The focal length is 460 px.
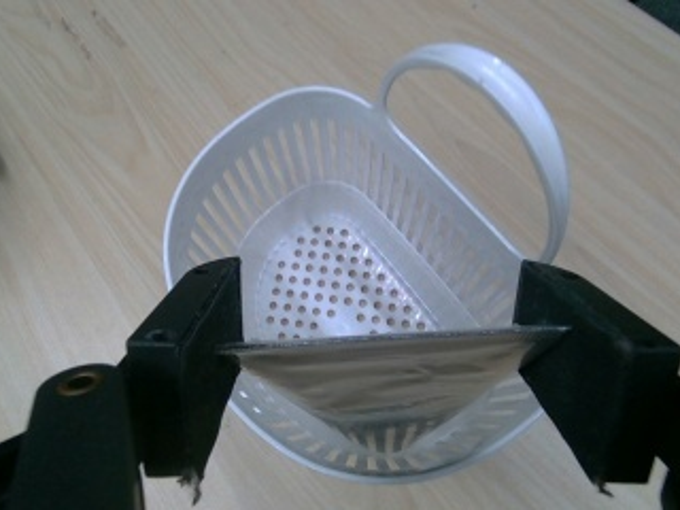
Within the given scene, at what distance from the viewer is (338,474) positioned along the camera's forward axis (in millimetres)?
142

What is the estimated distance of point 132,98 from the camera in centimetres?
33.0

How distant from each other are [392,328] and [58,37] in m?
0.342

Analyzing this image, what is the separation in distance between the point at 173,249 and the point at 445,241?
0.115 metres

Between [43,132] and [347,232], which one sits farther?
[43,132]

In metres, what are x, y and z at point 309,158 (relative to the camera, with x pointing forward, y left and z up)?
(0.240, 0.016, 0.050)

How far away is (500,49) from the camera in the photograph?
0.332 meters

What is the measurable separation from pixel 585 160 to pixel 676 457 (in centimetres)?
27.0

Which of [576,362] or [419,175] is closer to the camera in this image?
[576,362]

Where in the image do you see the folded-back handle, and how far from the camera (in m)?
[508,117], 0.128 m

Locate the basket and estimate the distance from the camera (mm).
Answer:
[351,213], 276 mm

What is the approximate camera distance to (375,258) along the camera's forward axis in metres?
0.274

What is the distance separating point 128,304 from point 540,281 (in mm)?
248

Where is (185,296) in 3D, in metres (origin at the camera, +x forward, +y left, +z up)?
(0.083, 0.028, -0.007)

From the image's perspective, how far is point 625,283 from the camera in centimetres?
26.6

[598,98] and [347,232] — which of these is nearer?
[347,232]

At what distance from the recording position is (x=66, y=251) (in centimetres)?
28.9

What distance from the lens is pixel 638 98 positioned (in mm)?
311

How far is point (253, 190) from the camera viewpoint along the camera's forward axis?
0.232 metres

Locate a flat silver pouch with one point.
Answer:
(383, 372)
